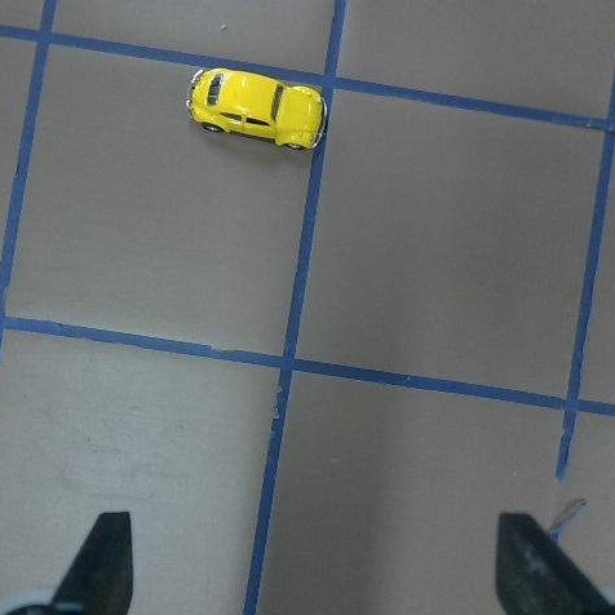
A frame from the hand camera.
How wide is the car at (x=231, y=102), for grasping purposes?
about 4.6 cm

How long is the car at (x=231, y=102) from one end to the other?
about 11.4 cm

